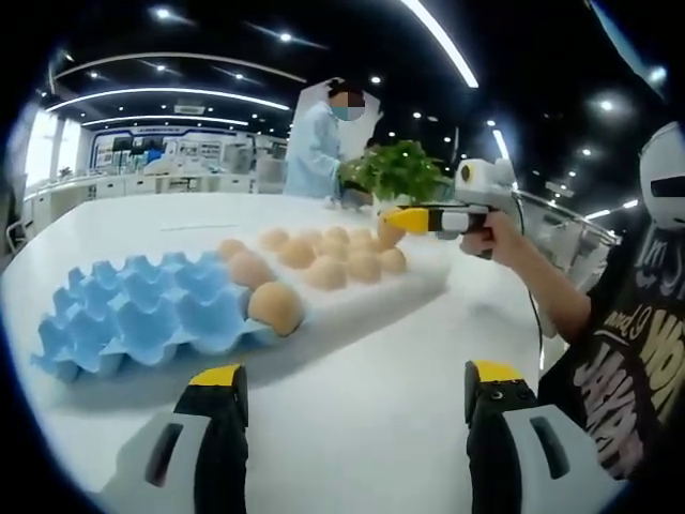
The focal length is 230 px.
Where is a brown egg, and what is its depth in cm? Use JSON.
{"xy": [274, 305], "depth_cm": 14.1}
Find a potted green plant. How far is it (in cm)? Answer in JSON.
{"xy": [398, 174], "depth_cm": 72.3}
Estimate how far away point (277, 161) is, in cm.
272.5
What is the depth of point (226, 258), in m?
0.197
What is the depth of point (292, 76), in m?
3.004
